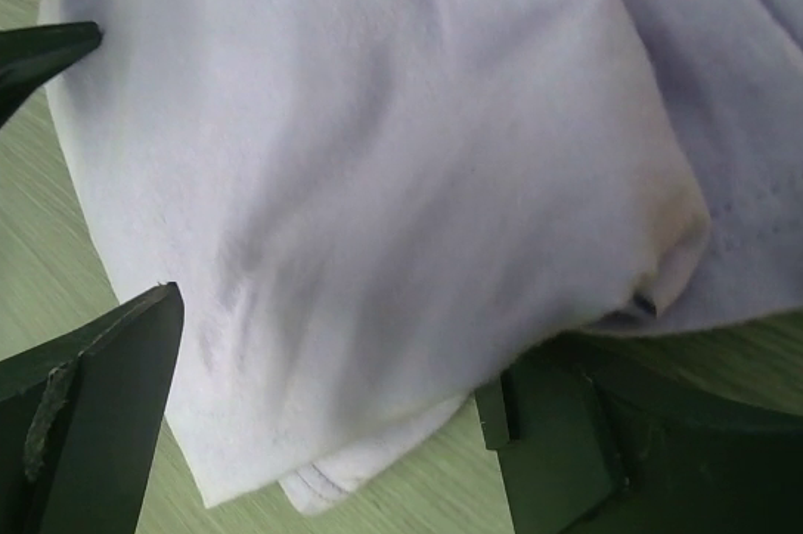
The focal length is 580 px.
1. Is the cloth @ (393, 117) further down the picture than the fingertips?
no
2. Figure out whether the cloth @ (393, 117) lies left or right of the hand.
right
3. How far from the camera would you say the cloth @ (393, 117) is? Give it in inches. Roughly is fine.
5 inches
